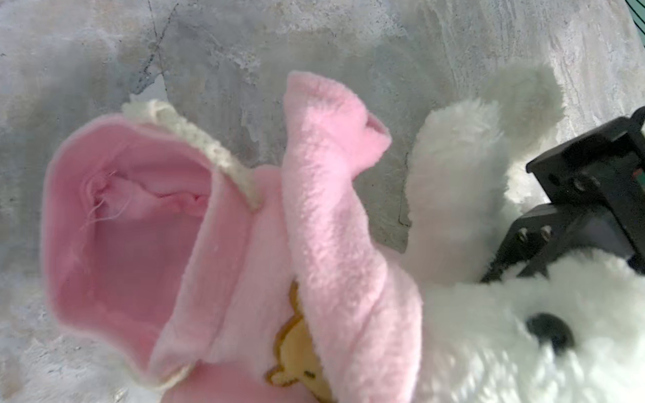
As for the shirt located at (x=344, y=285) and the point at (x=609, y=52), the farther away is the point at (x=609, y=52).
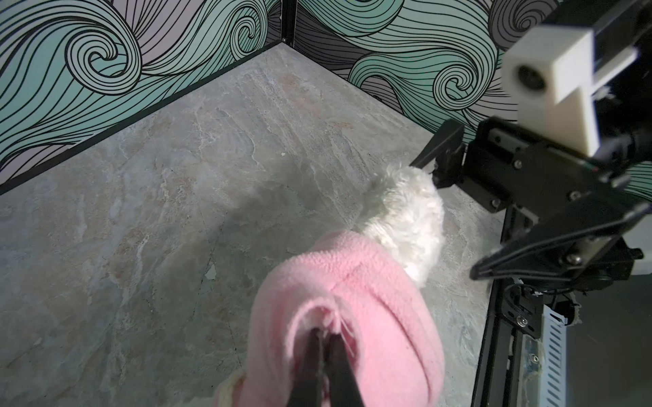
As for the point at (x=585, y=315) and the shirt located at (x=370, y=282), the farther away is the point at (x=585, y=315).
